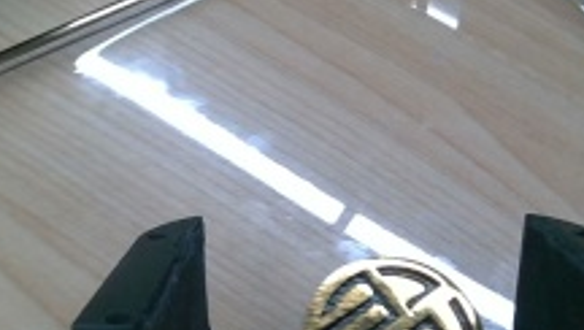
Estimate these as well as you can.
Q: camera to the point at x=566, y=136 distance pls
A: 16.1cm
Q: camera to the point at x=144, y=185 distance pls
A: 14.9cm
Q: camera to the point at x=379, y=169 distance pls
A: 15.4cm
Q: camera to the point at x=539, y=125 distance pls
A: 16.3cm
